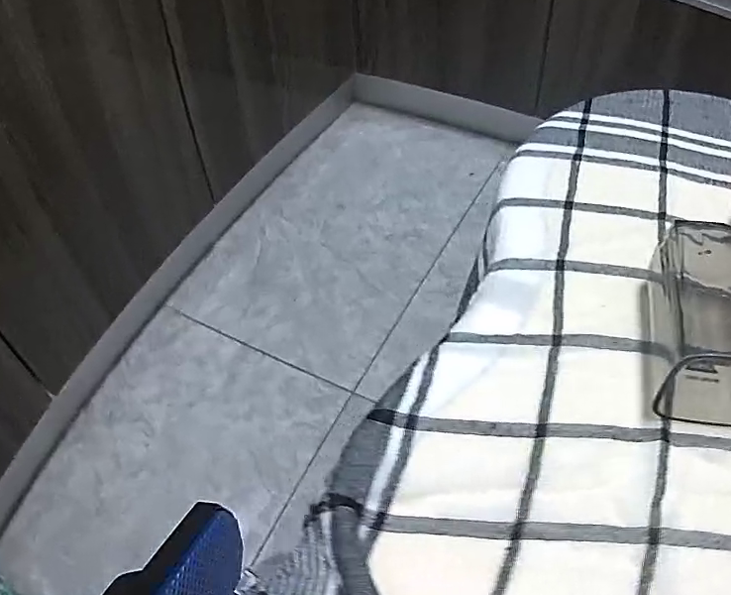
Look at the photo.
pixel (x=242, y=9) range from camera (millimeters)	853
spatial distance pixel (x=231, y=243) to pixel (x=582, y=263) (millimeters)	836
depth to pixel (x=320, y=250) (millimeters)	1058
lens-to-pixel (x=231, y=243) distance (millimeters)	1083
straight-line distance pixel (x=320, y=250) to pixel (x=81, y=440) (millimeters)	512
pixel (x=81, y=440) camera depth (millimeters)	858
depth of pixel (x=29, y=91) (millimeters)	590
